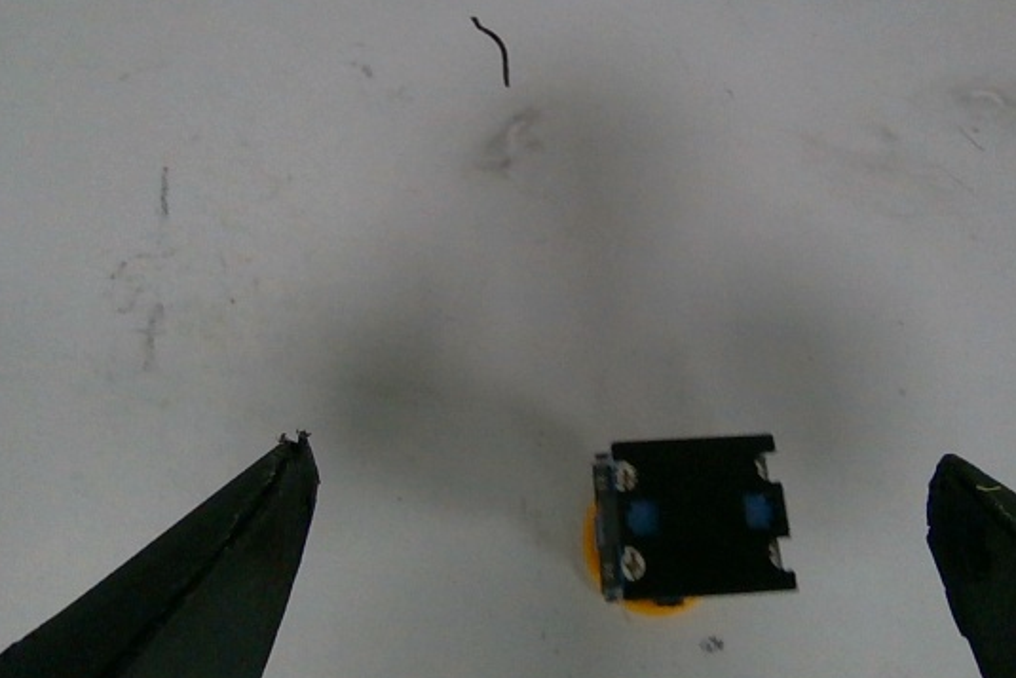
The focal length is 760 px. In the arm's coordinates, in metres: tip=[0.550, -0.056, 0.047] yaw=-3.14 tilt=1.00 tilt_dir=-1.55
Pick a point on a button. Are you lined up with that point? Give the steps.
Button: pixel (694, 519)
Spot straight below the gripper: (586, 521)
Error right in the picture ~ 0.019 m
Error up in the picture ~ -0.001 m
Picture right, in the arm's axes = (cos(yaw), sin(yaw)) = (cos(-3.14), sin(-3.14)) = (-1.000, -0.002)
Picture up, in the arm's axes = (-sin(yaw), cos(yaw)) = (0.002, -1.000)
Move = error right * picture right + error up * picture up = 0.019 * (-1.000, -0.002) + (-0.001) * (0.002, -1.000) = (-0.019, 0.001) m
New position = tip + move = (0.550, -0.056) + (-0.019, 0.001) = (0.531, -0.055) m
Length of the move = sqrt((-0.019)**2 + 0.001**2) = 0.019 m
Lined up (within 0.02 m)? 0.019 < 0.02, so yes
